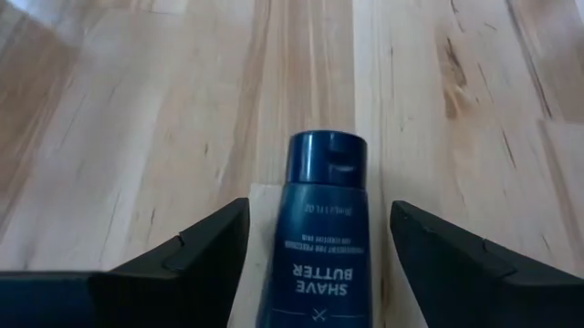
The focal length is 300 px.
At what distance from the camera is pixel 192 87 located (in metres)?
0.136

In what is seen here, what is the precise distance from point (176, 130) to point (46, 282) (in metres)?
0.100

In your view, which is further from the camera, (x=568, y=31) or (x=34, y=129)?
(x=568, y=31)

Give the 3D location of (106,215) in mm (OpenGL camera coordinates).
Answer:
(-73, -19, -113)

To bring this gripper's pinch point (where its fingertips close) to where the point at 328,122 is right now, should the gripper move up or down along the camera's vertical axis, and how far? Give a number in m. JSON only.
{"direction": "up", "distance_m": 0.039}

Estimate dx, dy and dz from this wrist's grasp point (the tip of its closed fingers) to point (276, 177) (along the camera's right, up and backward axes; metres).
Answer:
(-0.018, 0.015, -0.013)

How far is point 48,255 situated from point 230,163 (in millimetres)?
74

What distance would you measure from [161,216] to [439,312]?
9.9 centimetres

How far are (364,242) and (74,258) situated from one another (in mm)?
104

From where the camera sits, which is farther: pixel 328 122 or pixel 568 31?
pixel 568 31

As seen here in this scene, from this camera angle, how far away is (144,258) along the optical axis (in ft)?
0.213

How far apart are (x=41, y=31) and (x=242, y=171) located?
0.123 meters

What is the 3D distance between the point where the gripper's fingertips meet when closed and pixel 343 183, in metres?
0.021

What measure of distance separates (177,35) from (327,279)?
0.437 feet

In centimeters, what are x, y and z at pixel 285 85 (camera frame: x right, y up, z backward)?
(-0.4, 3.8, -13.9)

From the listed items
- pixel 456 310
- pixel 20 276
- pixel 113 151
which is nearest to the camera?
pixel 20 276

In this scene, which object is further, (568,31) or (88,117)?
(568,31)

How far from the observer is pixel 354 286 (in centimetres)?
8.9

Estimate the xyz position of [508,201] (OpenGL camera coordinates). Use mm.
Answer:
(91, -15, -125)

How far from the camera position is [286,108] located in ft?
0.442

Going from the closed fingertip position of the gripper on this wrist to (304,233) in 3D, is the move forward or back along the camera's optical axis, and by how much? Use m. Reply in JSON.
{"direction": "back", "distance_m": 0.019}

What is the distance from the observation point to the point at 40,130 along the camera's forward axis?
124mm

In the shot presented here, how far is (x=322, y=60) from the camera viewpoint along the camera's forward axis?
0.476 feet

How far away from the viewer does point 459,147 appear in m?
0.133

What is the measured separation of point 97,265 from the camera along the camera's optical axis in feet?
0.351

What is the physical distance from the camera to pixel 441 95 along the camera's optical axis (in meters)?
0.142

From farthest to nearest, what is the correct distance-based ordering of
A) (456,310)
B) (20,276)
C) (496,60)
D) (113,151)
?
1. (496,60)
2. (113,151)
3. (456,310)
4. (20,276)
